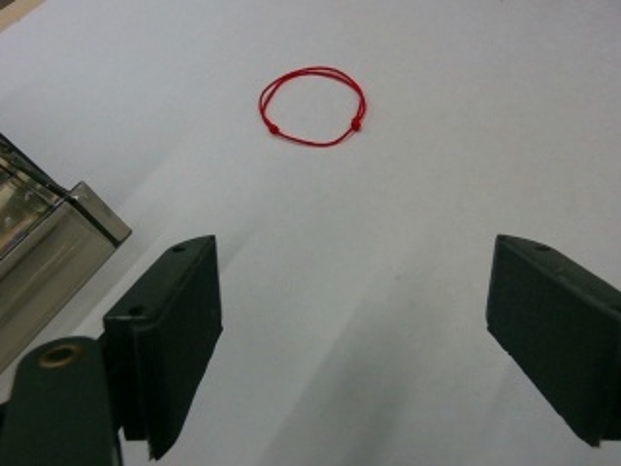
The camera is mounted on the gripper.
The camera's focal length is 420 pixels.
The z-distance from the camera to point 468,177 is 0.18 metres.
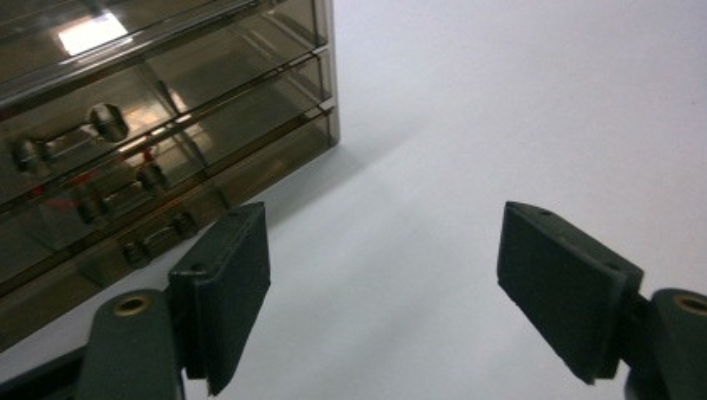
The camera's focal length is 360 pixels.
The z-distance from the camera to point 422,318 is 0.17 metres.
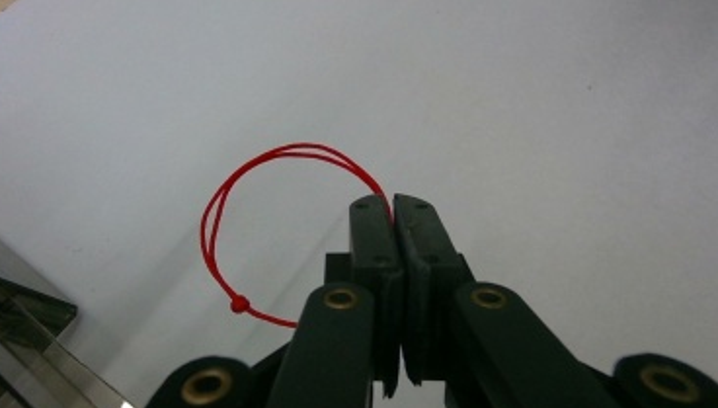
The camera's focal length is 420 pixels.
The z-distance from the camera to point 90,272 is 0.18 metres.
